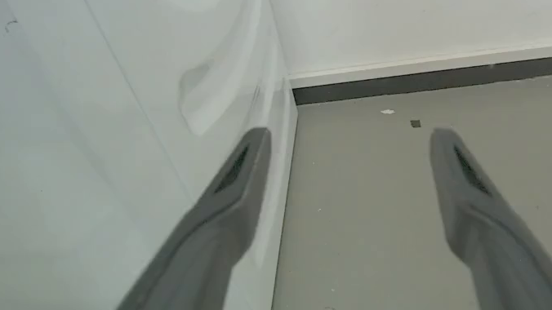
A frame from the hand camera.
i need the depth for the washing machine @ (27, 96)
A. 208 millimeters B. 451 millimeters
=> A
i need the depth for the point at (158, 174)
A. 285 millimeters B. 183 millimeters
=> A
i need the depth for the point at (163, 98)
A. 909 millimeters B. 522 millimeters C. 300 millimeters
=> C
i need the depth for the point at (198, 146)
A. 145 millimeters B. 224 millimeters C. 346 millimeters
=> C
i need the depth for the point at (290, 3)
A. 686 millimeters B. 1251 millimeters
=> A
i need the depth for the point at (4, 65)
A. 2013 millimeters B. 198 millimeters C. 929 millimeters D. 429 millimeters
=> B
